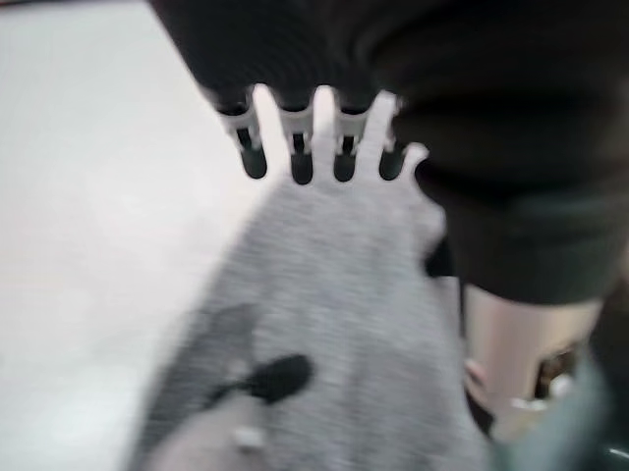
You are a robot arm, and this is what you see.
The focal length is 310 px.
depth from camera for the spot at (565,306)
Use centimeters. 4.9 centimeters
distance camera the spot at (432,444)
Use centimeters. 59.0 centimeters
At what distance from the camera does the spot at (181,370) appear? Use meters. 0.555 meters
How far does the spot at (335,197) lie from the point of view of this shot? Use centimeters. 73.5 centimeters
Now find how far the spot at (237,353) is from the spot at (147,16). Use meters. 0.922 meters
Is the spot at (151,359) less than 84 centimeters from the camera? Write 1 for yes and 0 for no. 1
